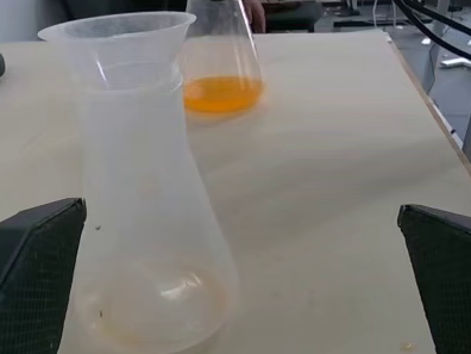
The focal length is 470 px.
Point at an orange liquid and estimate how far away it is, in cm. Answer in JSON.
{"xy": [213, 93], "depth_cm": 47.2}
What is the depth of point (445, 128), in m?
0.423
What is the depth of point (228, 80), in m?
0.465
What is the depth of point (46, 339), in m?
0.078
